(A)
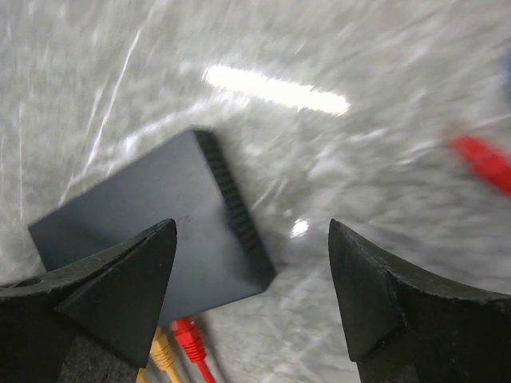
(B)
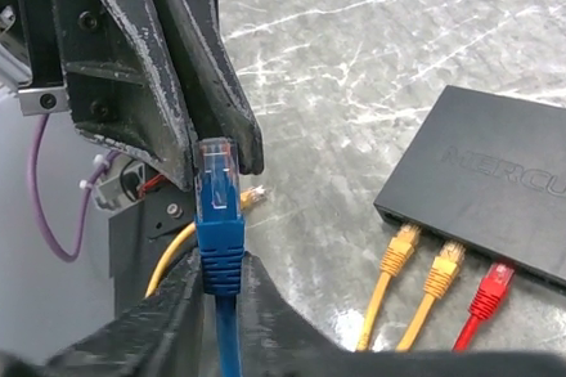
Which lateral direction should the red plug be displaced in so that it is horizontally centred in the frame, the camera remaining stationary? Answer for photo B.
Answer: Left.
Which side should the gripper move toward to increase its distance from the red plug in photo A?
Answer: Left.
